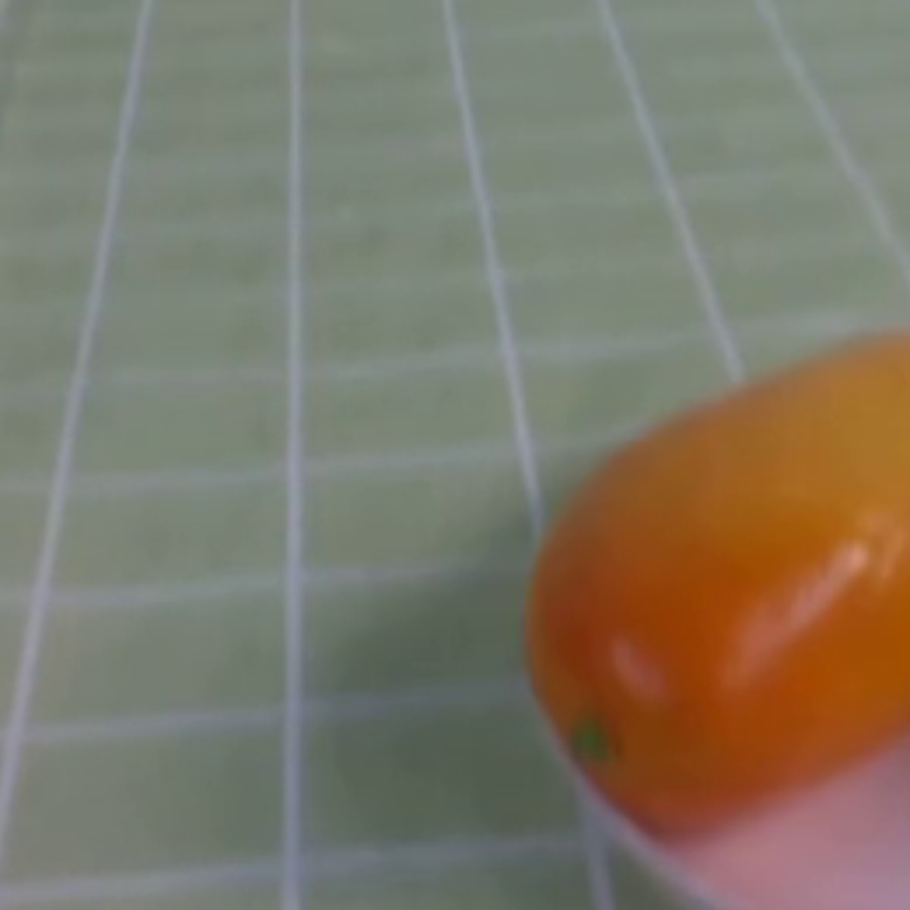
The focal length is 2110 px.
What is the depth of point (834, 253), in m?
0.507
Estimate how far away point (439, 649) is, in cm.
38.4
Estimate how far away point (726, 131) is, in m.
0.572
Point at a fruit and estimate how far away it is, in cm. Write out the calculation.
Position in the image: (803, 558)
Edges: (725, 396), (894, 734)
Apparent span = √((894 − 725)² + (734 − 396)²) = 378 px
True span ≈ 6.0 cm
Distance from the camera = focal length × true span ÷ apparent span = 2110 × 6.0 ÷ 378 = 33.5 cm
